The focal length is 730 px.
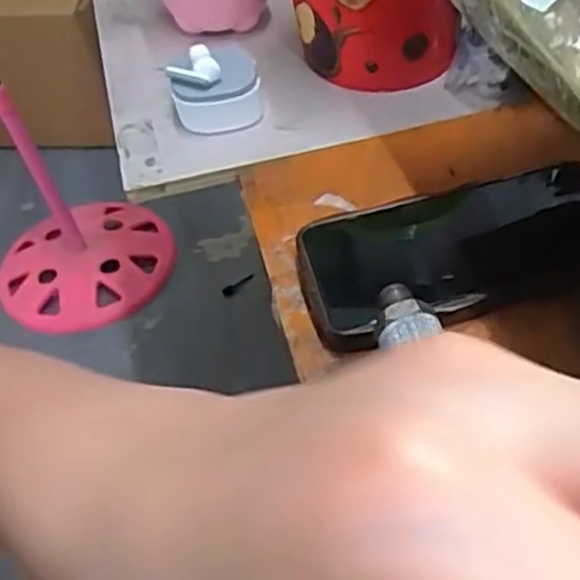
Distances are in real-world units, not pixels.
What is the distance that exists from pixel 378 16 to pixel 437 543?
0.401 m

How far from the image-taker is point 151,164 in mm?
457

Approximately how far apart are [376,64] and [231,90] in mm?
91

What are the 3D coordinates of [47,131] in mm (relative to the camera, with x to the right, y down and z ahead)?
(-486, -330, 1653)

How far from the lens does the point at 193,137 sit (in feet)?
1.546

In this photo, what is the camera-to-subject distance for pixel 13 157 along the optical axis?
68.12 inches

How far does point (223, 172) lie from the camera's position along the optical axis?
448mm

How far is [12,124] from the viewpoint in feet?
3.969

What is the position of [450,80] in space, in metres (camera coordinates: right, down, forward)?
(0.106, -0.137, 0.469)

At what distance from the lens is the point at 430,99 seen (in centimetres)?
47.5

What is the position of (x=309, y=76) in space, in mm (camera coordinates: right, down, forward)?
(16, -141, 491)

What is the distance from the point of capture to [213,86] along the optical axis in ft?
1.479

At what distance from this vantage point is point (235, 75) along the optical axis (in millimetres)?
458

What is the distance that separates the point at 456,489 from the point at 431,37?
0.419 metres

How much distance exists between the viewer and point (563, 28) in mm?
254
